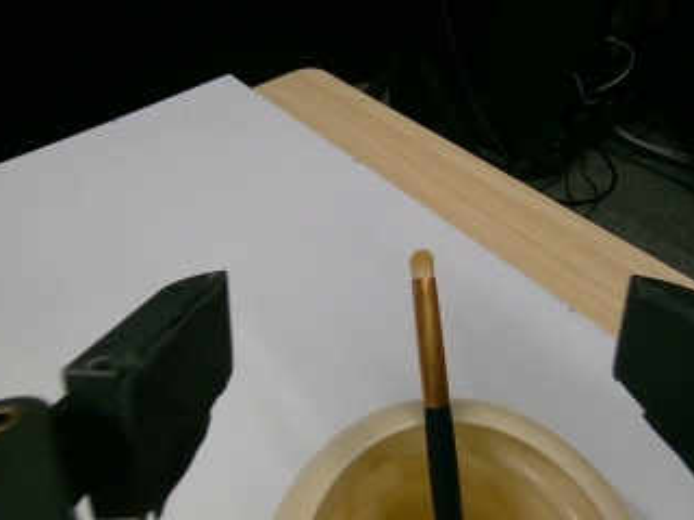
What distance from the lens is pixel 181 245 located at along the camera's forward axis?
33.0 cm

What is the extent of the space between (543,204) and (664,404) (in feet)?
1.004

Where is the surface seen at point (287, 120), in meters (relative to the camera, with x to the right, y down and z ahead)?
(-0.052, -0.124, 0.422)

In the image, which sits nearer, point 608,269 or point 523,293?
point 523,293

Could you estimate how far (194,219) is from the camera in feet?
1.138

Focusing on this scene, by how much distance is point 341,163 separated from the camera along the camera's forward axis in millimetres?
376

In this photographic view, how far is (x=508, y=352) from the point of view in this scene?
0.250m

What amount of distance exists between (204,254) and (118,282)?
0.056 meters

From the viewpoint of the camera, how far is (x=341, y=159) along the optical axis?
14.92 inches

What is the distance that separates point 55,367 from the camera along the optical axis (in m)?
0.274

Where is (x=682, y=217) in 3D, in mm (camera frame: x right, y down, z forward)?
(905, -114, 1210)

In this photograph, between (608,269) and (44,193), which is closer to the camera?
(608,269)

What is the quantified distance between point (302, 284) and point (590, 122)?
1296mm

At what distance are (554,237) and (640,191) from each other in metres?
1.188

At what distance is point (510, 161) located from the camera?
1324mm

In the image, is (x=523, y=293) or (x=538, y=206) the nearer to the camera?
(x=523, y=293)

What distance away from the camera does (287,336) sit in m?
0.272
